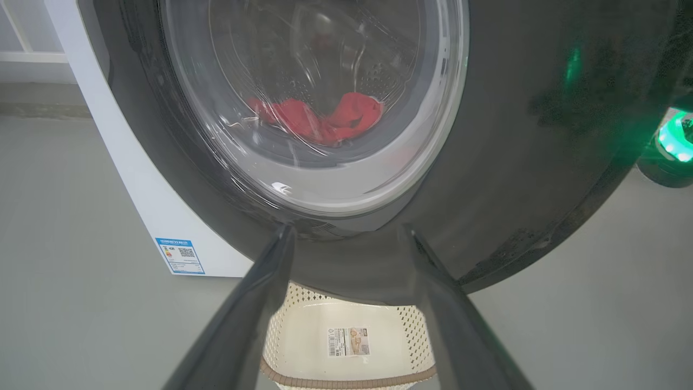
Prompt: Between the blue label at (181, 255) and the spot at (347, 370), what's the distance? Round it. Answer in a sentence.
Response: The blue label at (181, 255) and the spot at (347, 370) are 39 centimeters apart.

Prompt: which one is more distant the spot at (56, 182) or the spot at (154, 329)
Answer in a sentence.
Response: From the camera's viewpoint, the farther of the spot at (56, 182) and the spot at (154, 329) is the spot at (56, 182).

Prompt: The blue label at (181, 255) is how far from the camera? Round it. Answer in a sentence.
Response: The blue label at (181, 255) appears at a camera distance of 52 centimeters.

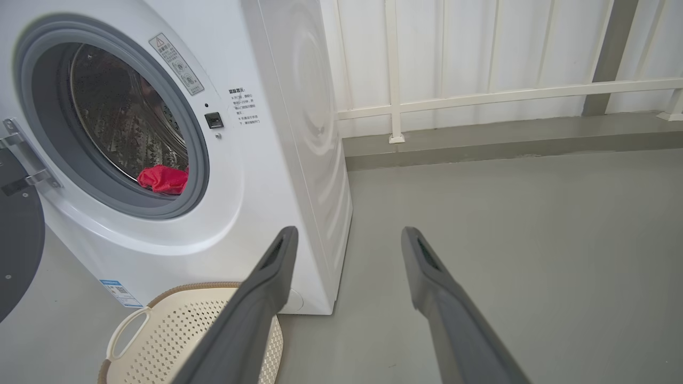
Prompt: Between the spot at (341, 237) and the spot at (423, 368), what's the distance? Round it. Answer in a sentence.
Response: The spot at (341, 237) and the spot at (423, 368) are 38 centimeters apart.

Prompt: which one is more distant the spot at (423, 368) or the spot at (556, 69)
Answer in a sentence.
Response: From the camera's viewpoint, the farther of the spot at (423, 368) and the spot at (556, 69) is the spot at (556, 69).

Prompt: The white railing at (481, 95) is how far from the camera? Round it. Answer in a sentence.
Response: The white railing at (481, 95) appears at a camera distance of 118 centimeters.

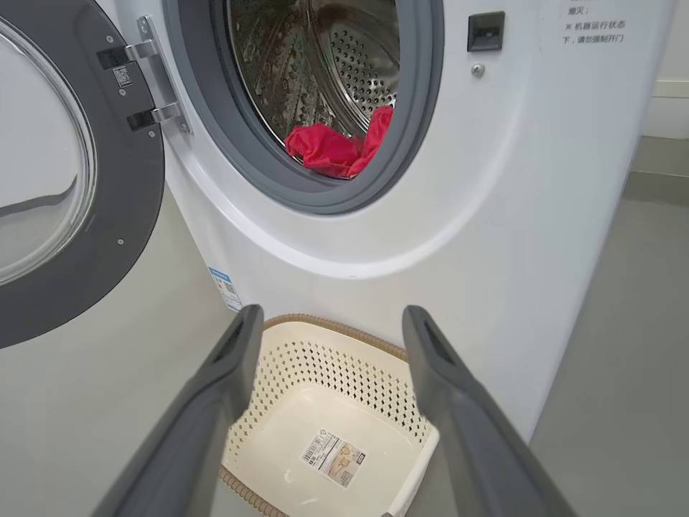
Prompt: Between the basket at (321, 359) and the clothes at (336, 146), what's the distance? Round it. Answer in a sentence.
Response: The basket at (321, 359) and the clothes at (336, 146) are 32 centimeters apart.

Prompt: which one is more distant the spot at (57, 257) or the basket at (321, 359)
Answer in a sentence.
Response: From the camera's viewpoint, the farther of the spot at (57, 257) and the basket at (321, 359) is the basket at (321, 359).

Prompt: The clothes at (336, 146) is how far from the camera? Round it. Answer in a sentence.
Response: The clothes at (336, 146) appear at a camera distance of 49 centimeters.

